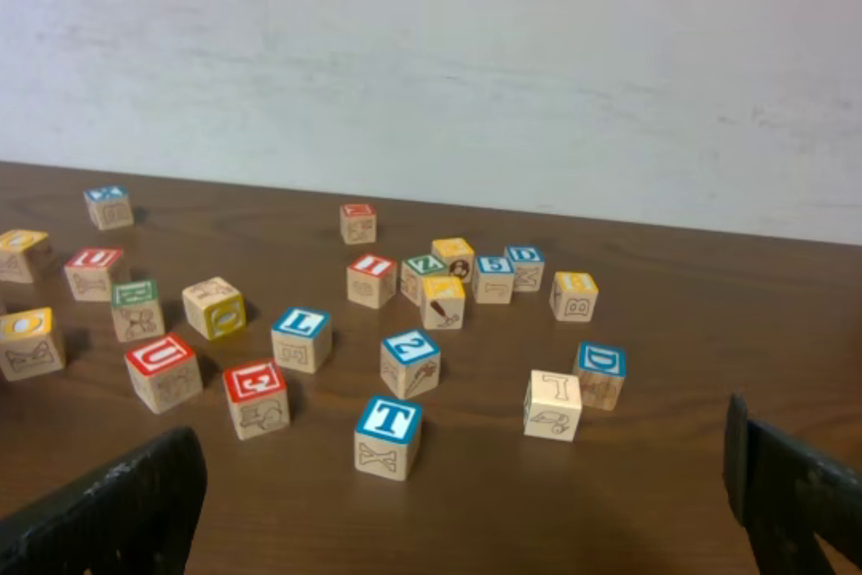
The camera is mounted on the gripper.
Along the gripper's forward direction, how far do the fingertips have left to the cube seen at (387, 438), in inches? 5.6 in in the pointing direction.
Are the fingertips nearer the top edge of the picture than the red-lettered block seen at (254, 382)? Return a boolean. False.
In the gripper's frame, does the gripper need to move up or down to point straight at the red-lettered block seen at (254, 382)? Shift down.
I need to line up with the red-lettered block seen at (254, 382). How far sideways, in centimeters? That's 12.0 cm left.
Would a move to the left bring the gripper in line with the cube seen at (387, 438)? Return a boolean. true
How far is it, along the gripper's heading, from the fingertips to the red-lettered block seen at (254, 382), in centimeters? Approx. 17.5 cm.
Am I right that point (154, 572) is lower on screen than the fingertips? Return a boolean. True.
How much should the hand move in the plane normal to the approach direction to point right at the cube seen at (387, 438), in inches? It's 1.6 in left and 4.5 in down in the gripper's frame.
